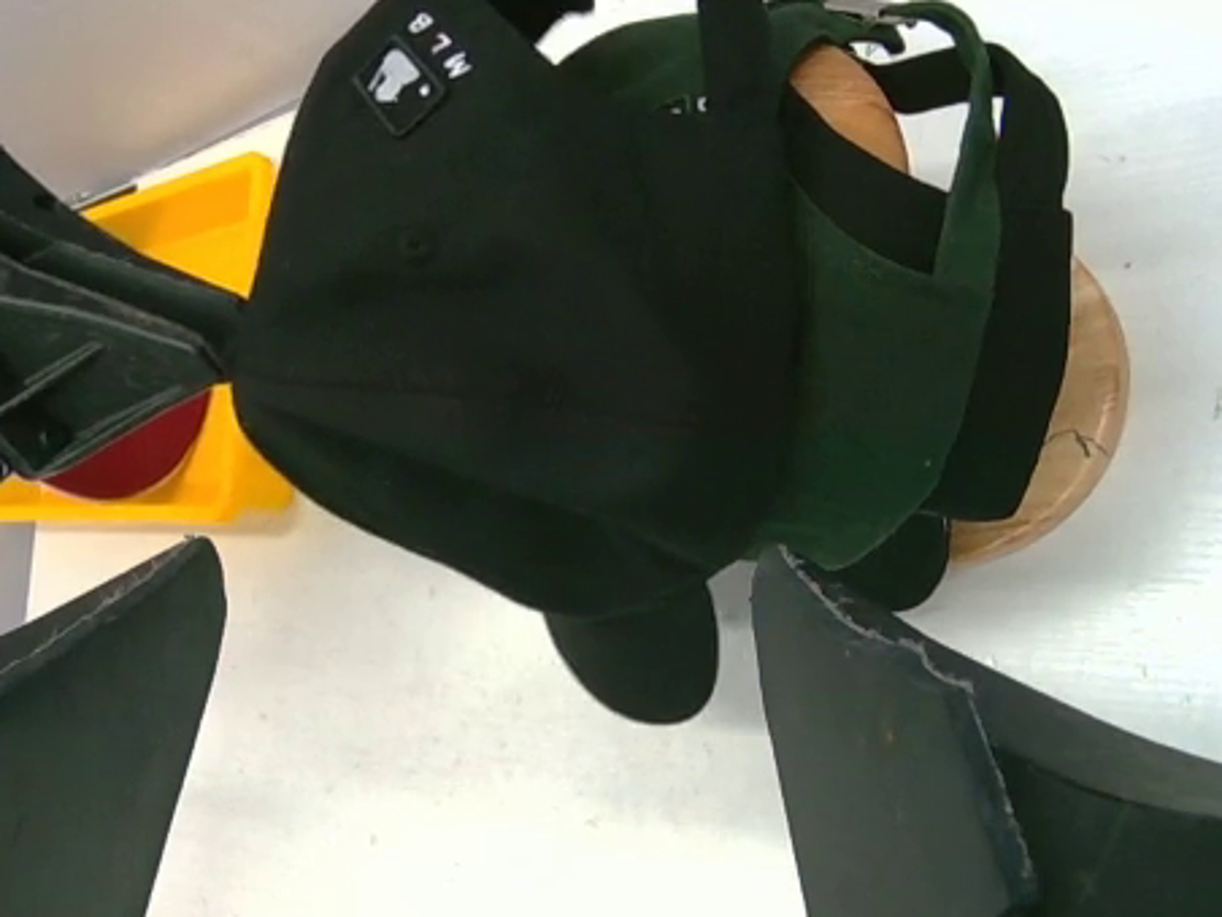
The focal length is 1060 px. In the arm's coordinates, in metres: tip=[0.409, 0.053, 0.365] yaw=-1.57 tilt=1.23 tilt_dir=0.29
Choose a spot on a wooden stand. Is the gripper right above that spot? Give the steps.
Wooden stand: pixel (834, 82)
Spot straight below the gripper: (1068, 662)
Error right in the image ≈ 0.007 m (measured in the arm's xy plane; from this camera angle, the point appears left of the landing spot)
Error up in the image ≈ 0.139 m
Image right, in the arm's axes = (cos(yaw), sin(yaw)) = (cos(-1.57), sin(-1.57)) = (0.001, -1.000)
Image up, in the arm's axes = (-sin(yaw), cos(yaw)) = (1.000, 0.001)
Move = error right × image right + error up × image up = 0.007 × (0.001, -1.000) + 0.139 × (1.000, 0.001) = (0.139, -0.007) m
Goal = tip + move = (0.409, 0.053) + (0.139, -0.007) = (0.548, 0.046) m
Distance to move = √(0.139² + (-0.007)²) = 0.139 m
Lined up (within 0.02 m)? 0.139 ≥ 0.02, so no
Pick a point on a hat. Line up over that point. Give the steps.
Hat: pixel (515, 344)
Spot straight below the gripper: (1068, 662)
Error right in the image ≈ -0.052 m
Error up in the image ≈ 0.064 m
Image right, in the arm's axes = (cos(yaw), sin(yaw)) = (cos(-1.57), sin(-1.57)) = (0.001, -1.000)
Image up, in the arm's axes = (-sin(yaw), cos(yaw)) = (1.000, 0.001)
Move = error right × image right + error up × image up = -0.052 × (0.001, -1.000) + 0.064 × (1.000, 0.001) = (0.064, 0.052) m
Goal = tip + move = (0.409, 0.053) + (0.064, 0.052) = (0.473, 0.105) m
Distance to move = √(0.064² + 0.052²) = 0.082 m
Lined up already (within 0.02 m)? 0.082 ≥ 0.02, so no
